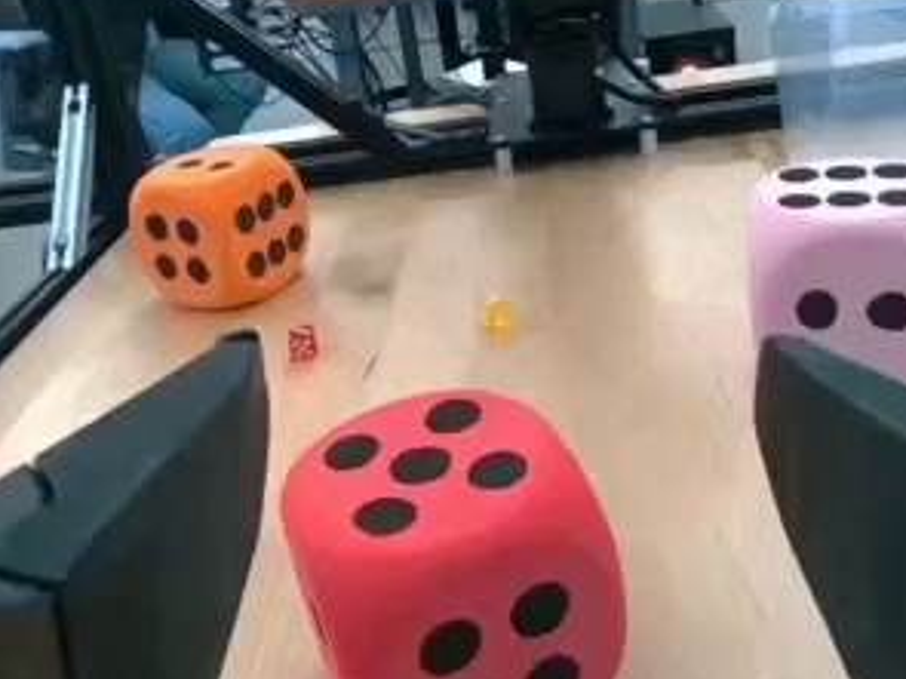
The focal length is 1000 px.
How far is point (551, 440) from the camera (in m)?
0.28
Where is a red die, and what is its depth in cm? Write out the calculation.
Pixel: (440, 508)
Opposite edges: (320, 630), (606, 528)
Apparent span = √((606 − 320)² + (630 − 528)²) = 304 px
Physical span ≈ 7.9 cm
Depth = focal length × physical span ÷ apparent span = 1000 × 7.9 ÷ 304 = 26.0 cm
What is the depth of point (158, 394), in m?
0.09
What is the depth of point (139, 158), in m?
0.80
